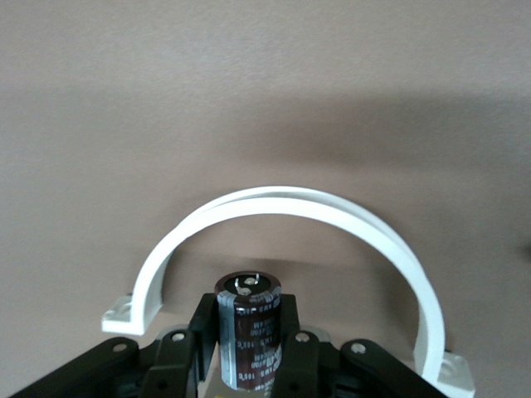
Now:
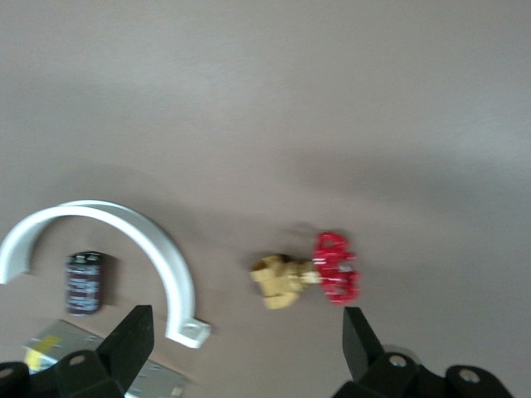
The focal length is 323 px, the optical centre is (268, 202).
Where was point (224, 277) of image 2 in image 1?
[488, 280]
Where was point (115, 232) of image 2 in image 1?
[297, 234]
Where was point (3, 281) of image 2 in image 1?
[143, 331]
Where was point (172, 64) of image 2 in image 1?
out of view
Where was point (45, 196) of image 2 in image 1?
[178, 196]
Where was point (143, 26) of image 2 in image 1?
out of view
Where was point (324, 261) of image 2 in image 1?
out of view
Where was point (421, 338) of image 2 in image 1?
out of view
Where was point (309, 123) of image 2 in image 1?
out of view
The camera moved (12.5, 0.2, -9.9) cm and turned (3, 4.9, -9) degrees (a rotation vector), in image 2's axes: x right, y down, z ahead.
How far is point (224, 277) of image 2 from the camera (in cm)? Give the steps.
In image 1: (488, 280)
Lens distortion: small
Without the rotation = (488, 280) rotated by (-3, -4.9, 9) degrees = (438, 324)
Parallax in x = 438 - 224 = 214 px
Pixels from centre = 438 - 268 = 170 px
Depth = (focal length * move right - pixels from centre * move ahead) / parallax = (323 * 12.5 - 170 * (-9.9)) / 214 = (4037.5 - (-1683)) / 214 = 5720.5 / 214 = 26.7 cm
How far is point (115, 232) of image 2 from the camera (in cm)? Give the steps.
In image 1: (297, 234)
Lens distortion: small
Without the rotation = (297, 234) rotated by (-3, -4.9, 9) degrees = (263, 253)
Parallax in x = 263 - 115 = 148 px
Pixels from centre = 263 - 268 = -5 px
Depth = (focal length * move right - pixels from centre * move ahead) / parallax = (323 * 12.5 - (-5) * (-9.9)) / 148 = (4037.5 - 49.5) / 148 = 3988 / 148 = 26.9 cm
